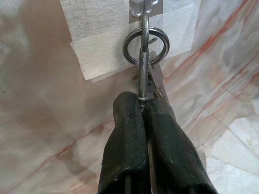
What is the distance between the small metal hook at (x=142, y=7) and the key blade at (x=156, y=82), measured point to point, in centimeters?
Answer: Straight line: 5.3 cm.
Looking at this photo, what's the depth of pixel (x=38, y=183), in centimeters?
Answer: It's about 18.4 cm away.
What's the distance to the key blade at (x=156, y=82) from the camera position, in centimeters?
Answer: 12.6 cm.
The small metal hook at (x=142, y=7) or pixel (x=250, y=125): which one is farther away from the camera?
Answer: I think pixel (x=250, y=125).
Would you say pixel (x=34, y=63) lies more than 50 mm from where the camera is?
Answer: Yes
